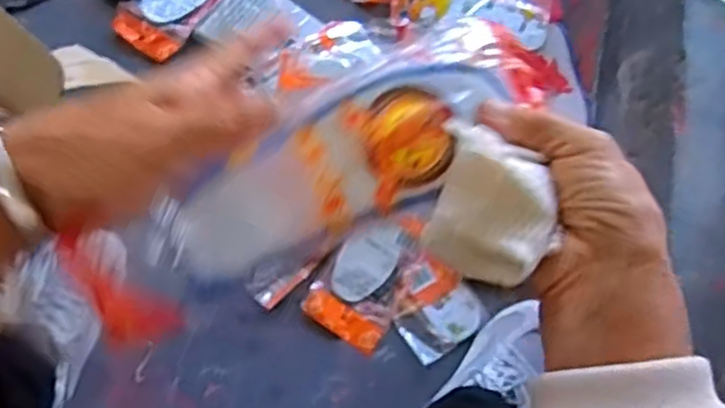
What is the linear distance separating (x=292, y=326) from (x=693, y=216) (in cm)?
40.2

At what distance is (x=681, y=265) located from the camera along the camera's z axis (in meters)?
0.69

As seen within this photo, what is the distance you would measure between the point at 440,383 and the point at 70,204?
549 mm

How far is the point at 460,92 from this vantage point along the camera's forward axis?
35.1 centimetres

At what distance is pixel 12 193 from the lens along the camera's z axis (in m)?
0.28

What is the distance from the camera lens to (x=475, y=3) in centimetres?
88.5

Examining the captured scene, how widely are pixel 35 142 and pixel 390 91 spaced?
0.16 metres

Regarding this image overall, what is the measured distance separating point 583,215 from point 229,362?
0.52 metres

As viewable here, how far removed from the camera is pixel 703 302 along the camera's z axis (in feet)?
2.22

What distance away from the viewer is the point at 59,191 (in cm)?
28.3

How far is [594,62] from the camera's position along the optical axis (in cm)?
90.0

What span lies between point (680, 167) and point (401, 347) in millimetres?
326

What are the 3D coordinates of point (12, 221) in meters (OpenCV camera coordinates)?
(-0.143, 0.007, 0.284)

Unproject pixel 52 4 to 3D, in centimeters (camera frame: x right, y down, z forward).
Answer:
(-36.7, -23.6, 80.7)

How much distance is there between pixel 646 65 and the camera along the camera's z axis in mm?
786

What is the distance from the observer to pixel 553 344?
323 mm

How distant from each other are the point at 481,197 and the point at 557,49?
629 mm

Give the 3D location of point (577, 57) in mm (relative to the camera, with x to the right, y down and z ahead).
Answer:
(264, -185, 908)
